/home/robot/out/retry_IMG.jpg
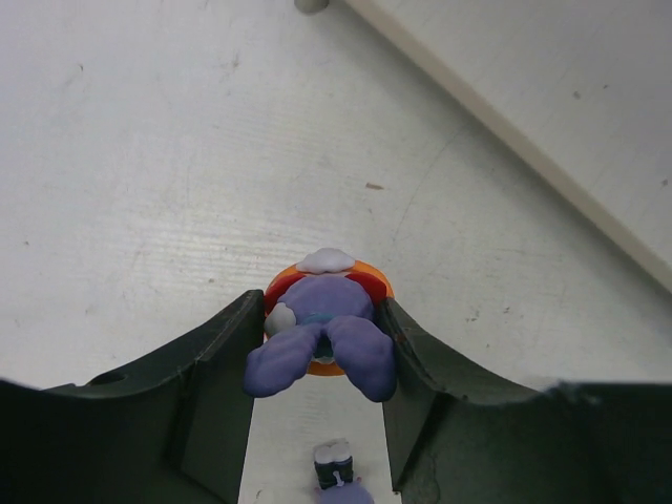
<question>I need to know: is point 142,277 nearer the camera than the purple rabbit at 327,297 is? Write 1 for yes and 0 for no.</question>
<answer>0</answer>
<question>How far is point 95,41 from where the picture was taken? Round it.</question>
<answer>26 centimetres</answer>
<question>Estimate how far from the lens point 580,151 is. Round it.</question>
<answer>24 centimetres</answer>
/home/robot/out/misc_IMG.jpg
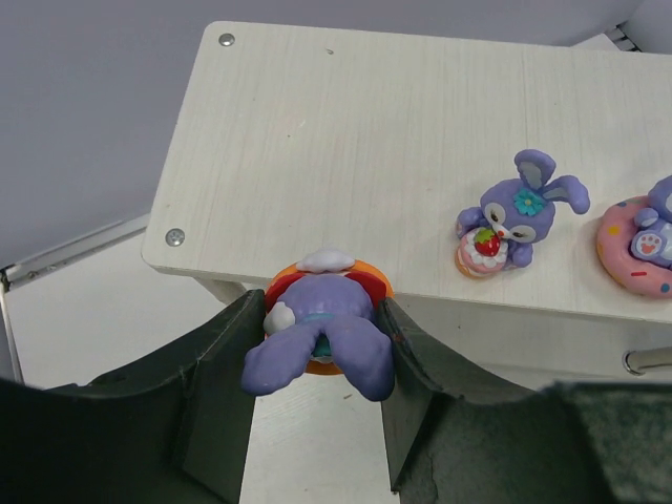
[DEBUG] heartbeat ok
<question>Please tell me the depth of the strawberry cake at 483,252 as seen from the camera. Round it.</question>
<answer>22 centimetres</answer>
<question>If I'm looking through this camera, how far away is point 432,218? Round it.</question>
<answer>25 centimetres</answer>
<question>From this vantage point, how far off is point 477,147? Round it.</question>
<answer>27 centimetres</answer>
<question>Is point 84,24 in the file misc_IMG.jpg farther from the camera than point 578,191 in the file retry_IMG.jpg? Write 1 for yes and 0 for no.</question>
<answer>1</answer>
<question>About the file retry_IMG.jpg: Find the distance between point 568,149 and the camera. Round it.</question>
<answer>24 centimetres</answer>
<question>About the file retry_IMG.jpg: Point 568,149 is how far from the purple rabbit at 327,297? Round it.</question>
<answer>19 centimetres</answer>
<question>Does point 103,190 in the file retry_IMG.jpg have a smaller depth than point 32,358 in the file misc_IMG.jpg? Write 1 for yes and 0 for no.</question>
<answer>1</answer>
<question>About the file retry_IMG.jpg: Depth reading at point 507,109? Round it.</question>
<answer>23 centimetres</answer>
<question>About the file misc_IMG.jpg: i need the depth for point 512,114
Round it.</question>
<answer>28 centimetres</answer>
